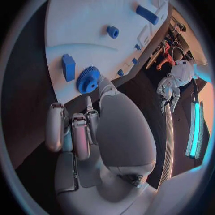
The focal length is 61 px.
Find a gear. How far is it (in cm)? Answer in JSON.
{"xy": [88, 79], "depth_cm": 11.8}
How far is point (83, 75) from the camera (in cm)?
10.9
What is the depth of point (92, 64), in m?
0.114
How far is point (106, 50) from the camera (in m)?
0.107
